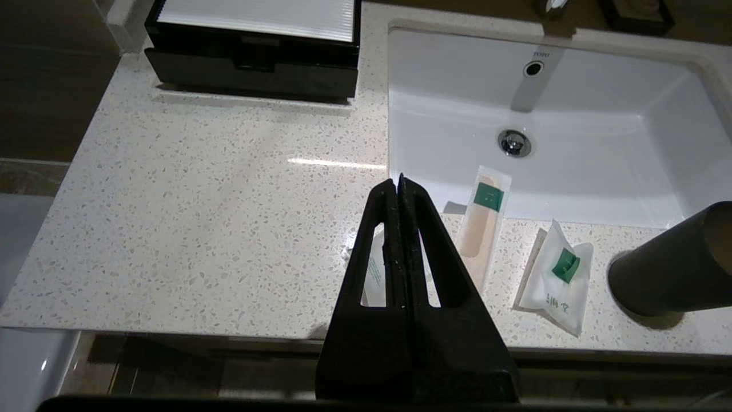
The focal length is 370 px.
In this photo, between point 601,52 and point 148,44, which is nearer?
point 148,44

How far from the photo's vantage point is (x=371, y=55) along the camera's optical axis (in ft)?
1.557

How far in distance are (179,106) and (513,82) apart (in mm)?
495

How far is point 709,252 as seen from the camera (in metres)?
0.264

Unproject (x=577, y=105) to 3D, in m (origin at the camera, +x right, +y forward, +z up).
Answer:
(0.363, 0.634, 0.181)

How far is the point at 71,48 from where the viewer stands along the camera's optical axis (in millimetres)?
418

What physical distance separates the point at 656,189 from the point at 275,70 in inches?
23.91

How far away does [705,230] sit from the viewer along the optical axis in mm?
270

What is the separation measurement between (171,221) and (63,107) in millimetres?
327

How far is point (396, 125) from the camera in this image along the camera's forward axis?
23.32 inches

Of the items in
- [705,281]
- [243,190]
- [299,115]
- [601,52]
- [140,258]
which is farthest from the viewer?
[601,52]

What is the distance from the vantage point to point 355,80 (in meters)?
0.395

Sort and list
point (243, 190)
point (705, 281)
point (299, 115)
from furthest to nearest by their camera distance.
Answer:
1. point (299, 115)
2. point (243, 190)
3. point (705, 281)

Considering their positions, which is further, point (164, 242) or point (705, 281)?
point (164, 242)

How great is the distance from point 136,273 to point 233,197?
10.5cm

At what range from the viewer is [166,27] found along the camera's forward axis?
361mm

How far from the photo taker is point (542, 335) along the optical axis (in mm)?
333

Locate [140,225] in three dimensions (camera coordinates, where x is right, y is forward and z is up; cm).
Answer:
(-20.7, 33.9, -1.4)

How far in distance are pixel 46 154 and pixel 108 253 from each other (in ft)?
1.464

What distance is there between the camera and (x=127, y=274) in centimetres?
31.9

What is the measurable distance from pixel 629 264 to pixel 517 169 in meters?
0.288

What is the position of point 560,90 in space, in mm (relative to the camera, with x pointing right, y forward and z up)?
(322, 611, 199)

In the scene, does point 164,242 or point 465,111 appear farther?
point 465,111
